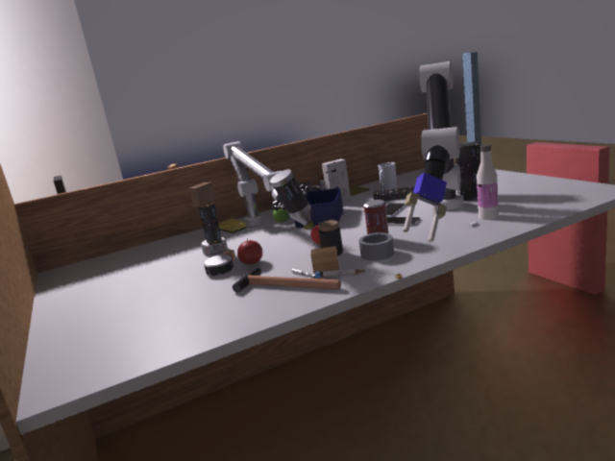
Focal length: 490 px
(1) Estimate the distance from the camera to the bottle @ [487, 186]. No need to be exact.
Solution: 151cm
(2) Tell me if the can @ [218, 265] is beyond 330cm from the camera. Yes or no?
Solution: No
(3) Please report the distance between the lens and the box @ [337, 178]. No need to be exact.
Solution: 197cm
